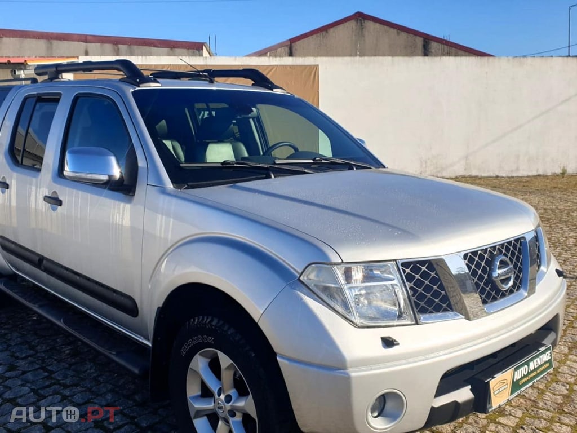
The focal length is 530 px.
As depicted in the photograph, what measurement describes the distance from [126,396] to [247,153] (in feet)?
5.34

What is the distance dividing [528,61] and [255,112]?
42.3 feet

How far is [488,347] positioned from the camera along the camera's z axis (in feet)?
6.82

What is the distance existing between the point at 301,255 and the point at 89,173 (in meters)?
1.42

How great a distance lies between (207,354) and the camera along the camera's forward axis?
229 cm

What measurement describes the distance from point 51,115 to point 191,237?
6.02 ft

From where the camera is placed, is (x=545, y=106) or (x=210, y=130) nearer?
(x=210, y=130)

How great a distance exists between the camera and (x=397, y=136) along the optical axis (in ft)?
46.0

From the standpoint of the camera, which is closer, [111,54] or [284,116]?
[284,116]

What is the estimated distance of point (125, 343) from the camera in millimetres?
3074

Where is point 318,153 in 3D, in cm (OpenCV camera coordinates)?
(20, -41, 343)

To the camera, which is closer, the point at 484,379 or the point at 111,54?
the point at 484,379

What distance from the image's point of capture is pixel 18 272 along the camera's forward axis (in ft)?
13.2

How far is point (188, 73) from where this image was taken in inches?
145

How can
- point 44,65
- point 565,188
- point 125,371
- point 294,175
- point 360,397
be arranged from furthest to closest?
point 565,188 → point 44,65 → point 125,371 → point 294,175 → point 360,397

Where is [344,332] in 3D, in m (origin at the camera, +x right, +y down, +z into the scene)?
(0.20, 0.41, 1.86)

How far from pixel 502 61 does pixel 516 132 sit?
1.92 m

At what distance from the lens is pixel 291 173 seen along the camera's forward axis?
2955mm

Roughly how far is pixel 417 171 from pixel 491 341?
12.6m

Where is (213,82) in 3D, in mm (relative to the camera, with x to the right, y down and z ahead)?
(-522, -933, 3680)

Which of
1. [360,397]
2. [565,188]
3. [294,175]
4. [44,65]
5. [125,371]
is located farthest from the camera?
[565,188]

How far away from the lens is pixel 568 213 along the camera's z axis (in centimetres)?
898

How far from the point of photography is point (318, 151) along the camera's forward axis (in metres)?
3.47
